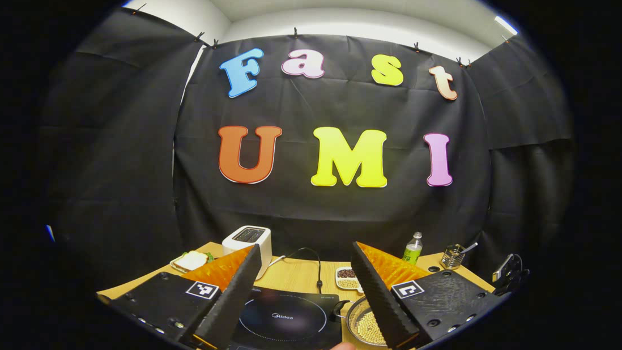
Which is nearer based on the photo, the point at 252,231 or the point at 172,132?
the point at 252,231

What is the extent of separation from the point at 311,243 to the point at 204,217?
543mm

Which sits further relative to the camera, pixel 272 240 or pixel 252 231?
pixel 272 240

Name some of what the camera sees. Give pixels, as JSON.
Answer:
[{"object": "cooktop", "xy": [289, 321]}, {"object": "pot", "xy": [365, 327]}]

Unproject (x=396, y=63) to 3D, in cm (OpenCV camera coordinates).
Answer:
(48.4, -70.2, 74.7)

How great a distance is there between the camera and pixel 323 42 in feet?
2.505

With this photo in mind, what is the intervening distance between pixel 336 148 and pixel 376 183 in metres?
0.249

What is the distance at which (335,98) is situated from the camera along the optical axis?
0.782 m

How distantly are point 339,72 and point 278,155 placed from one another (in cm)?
57.5

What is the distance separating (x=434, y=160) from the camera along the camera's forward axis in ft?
2.297

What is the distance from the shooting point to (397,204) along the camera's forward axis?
73.0cm

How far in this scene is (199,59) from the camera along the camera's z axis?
75.3 centimetres

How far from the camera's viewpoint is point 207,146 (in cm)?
76.9

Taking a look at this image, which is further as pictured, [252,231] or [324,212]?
[324,212]

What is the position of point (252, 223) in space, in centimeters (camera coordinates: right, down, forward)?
(-26.7, 25.7, 77.0)

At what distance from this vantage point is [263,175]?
784 millimetres

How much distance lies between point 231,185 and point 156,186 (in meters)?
0.392

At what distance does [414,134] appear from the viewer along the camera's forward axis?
0.729m
